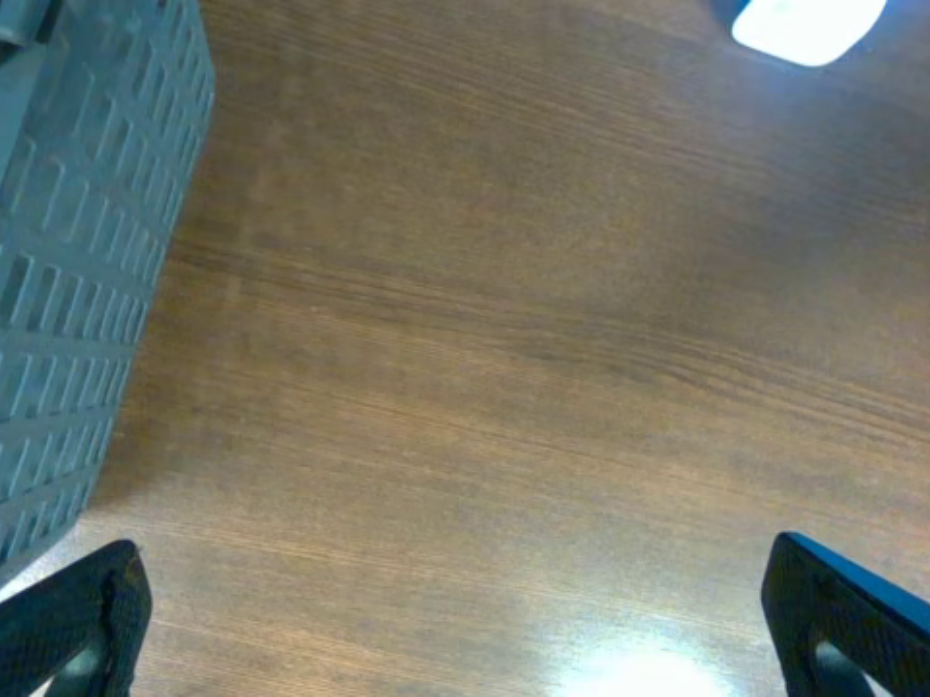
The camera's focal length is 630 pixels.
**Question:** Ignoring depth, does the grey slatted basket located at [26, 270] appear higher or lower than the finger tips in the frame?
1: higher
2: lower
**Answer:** 1

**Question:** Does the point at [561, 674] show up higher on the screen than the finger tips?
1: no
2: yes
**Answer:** 1

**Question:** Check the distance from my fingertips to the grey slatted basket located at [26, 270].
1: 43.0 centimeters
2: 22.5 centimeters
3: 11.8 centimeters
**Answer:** 2

